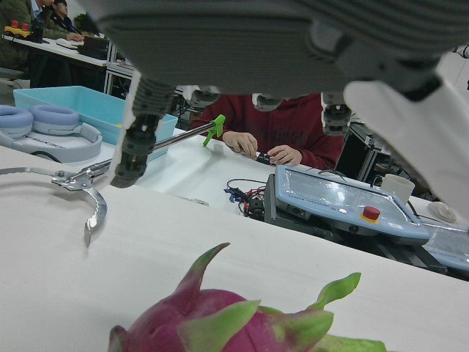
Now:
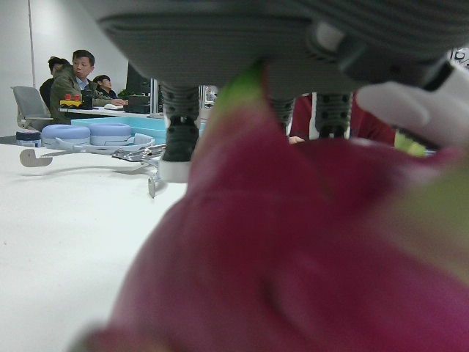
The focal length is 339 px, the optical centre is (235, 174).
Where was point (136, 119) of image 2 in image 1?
[87, 93]
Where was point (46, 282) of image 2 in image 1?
out of view
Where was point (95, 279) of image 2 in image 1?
out of view
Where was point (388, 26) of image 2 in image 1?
on the gripper
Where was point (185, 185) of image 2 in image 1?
[121, 225]
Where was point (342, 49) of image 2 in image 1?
on the gripper
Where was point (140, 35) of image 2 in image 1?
on the gripper
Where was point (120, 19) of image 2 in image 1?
on the gripper
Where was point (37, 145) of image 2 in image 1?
out of view
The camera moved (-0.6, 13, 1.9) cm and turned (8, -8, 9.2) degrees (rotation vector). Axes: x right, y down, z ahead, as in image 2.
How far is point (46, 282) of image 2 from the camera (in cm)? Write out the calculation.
Match in image 1: out of view, so can't triangulate
Depth by eye ≈ 20.0 cm
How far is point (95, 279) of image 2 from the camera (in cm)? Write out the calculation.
Match in image 1: out of view, so can't triangulate
Depth by eye ≈ 20.7 cm
